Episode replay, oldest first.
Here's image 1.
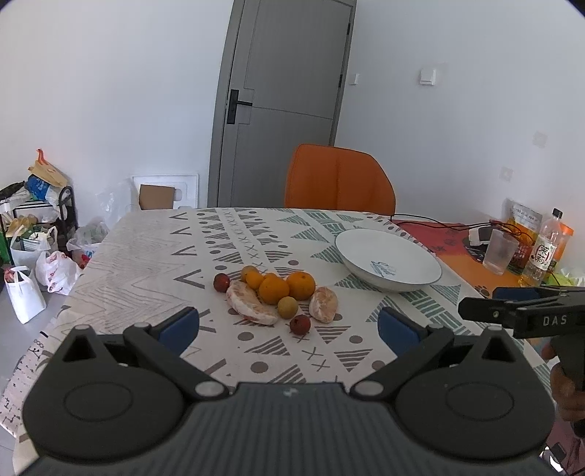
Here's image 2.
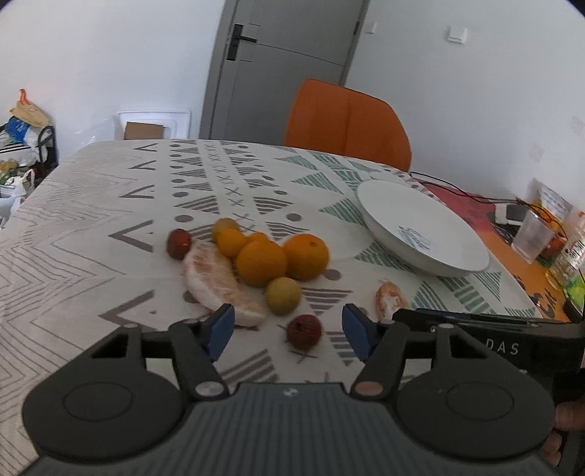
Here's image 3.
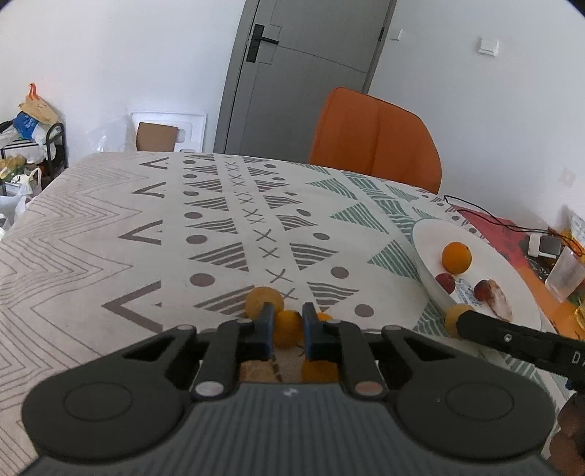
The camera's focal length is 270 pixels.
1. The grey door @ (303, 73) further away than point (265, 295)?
Yes.
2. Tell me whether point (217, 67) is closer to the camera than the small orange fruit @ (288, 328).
No.
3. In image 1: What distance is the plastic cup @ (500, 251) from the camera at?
55.2 centimeters.
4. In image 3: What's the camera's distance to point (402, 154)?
77.8 centimeters.
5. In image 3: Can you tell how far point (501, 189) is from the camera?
76.5 centimeters.
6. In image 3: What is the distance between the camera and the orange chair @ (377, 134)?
75.3 centimeters.
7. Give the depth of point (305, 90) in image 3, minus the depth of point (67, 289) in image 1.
32.5 centimeters.
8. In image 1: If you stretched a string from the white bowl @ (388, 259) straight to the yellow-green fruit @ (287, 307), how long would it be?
27.7 centimeters.
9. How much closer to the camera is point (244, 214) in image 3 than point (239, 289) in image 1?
6.4 centimeters.
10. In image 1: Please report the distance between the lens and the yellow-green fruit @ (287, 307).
33.3 centimeters.
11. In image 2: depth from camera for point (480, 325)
11.7 centimeters.
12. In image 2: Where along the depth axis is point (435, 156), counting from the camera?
102.0 centimeters.
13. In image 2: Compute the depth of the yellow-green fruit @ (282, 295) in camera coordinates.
19.3 centimeters.
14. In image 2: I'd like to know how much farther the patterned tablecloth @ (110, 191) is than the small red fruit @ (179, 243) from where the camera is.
6.3 centimeters.
